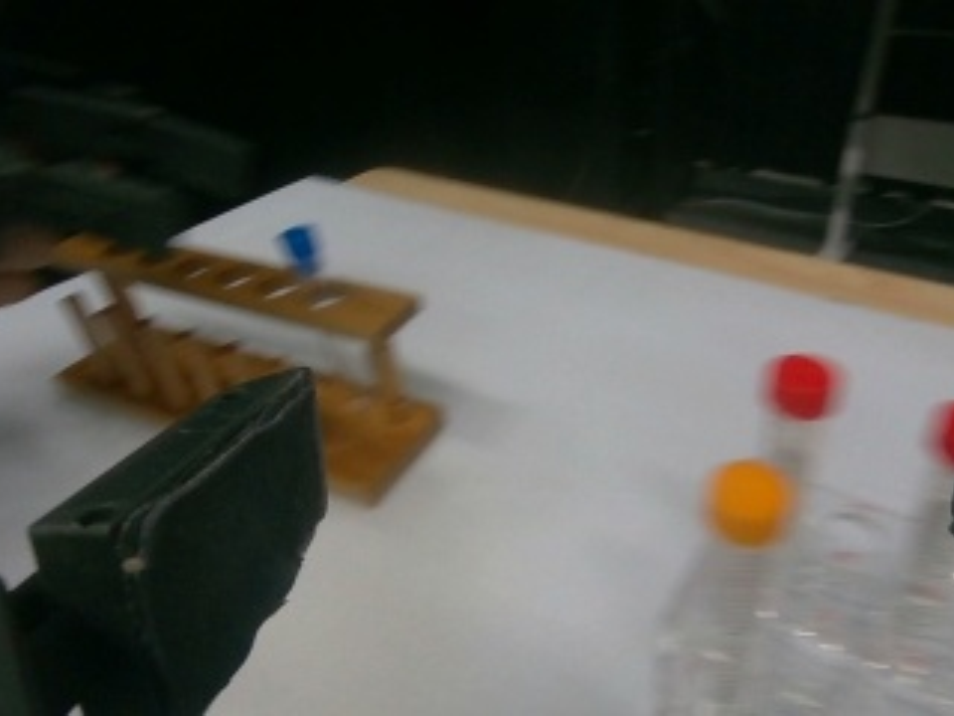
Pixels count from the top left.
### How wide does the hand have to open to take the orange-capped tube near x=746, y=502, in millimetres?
20 millimetres

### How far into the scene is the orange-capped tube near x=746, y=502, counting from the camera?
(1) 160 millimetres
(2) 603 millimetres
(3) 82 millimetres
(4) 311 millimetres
1

